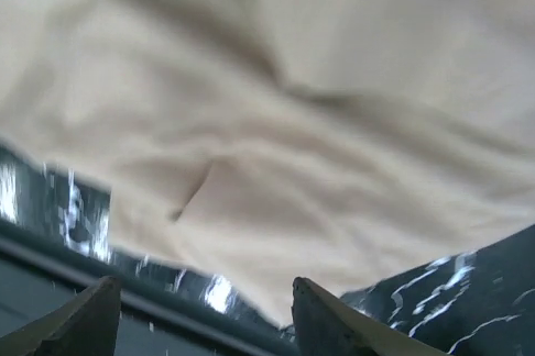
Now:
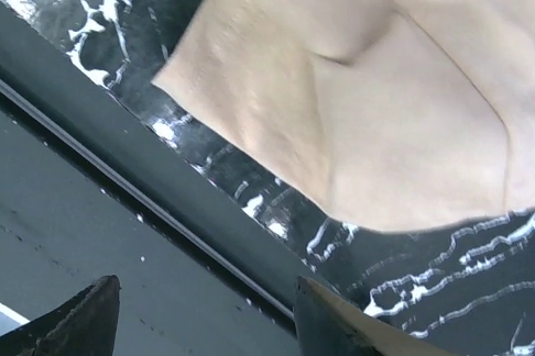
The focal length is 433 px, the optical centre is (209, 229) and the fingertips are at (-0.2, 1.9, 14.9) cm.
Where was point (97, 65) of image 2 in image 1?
[82, 239]
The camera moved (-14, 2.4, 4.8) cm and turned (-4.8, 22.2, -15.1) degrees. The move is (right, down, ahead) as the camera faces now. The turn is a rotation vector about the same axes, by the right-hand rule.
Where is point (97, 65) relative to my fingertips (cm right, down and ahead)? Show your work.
In image 1: (82, 239)
Lens distortion: small
With the camera's turn undone = (82, 239) rotated by (4.8, -22.2, 15.1) degrees = (-127, 134)
Shift in x = -127 - 97 = -224 px
Pixels from centre = -127 - 209 = -336 px
Depth = (focal length * move right - pixels from centre * move ahead) / shift = (433 * (-14) - (-336) * 4.8) / (-224) = (-6062 - (-1612.8)) / (-224) = -4449.2 / (-224) = 19.9 cm
Right of the camera = (x - centre x) * depth / focal length = (97 - 209) * 19.9 / 433 = -5.1 cm
Down from the camera = (y - centre y) * depth / focal length = (65 - 229) * 19.9 / 433 = -7.5 cm
From the fingertips = (right, down, depth) - fingertips = (-5.1, -7.5, 19.9) - (-0.2, 1.9, 14.9) = (-4.9, -9.4, 5.0) cm
Is that point where the fingertips would close? no
